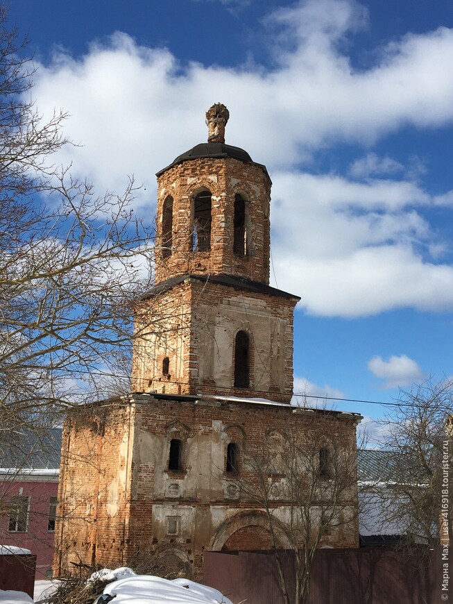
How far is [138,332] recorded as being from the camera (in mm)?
7746

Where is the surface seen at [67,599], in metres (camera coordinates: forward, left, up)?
(10.16, 2.49, -4.66)

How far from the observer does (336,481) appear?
51.4ft

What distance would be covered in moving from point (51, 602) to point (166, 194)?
1324cm

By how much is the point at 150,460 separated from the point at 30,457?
6.89m

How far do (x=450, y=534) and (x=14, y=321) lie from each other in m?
10.9

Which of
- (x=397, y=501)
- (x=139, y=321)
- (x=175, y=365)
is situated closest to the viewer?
(x=139, y=321)

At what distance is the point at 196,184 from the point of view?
20141 mm

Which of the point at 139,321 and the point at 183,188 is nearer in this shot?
the point at 139,321

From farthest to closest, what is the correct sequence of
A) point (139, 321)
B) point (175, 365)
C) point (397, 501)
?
point (175, 365), point (397, 501), point (139, 321)

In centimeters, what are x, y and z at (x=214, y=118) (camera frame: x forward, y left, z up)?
(2177, 42, 617)

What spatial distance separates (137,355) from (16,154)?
2897 millimetres

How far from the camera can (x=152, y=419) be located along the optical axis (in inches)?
645

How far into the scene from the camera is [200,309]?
728 inches

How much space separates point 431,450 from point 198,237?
31.2ft

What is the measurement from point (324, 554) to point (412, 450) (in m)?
3.06

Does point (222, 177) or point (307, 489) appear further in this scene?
point (222, 177)

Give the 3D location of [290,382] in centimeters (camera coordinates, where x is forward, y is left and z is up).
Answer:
(1983, -195, -245)

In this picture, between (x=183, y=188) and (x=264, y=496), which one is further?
(x=183, y=188)

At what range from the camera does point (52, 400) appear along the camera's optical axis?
7699mm

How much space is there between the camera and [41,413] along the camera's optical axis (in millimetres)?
8164

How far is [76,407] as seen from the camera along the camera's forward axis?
779 centimetres

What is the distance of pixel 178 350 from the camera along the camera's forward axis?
18.5m
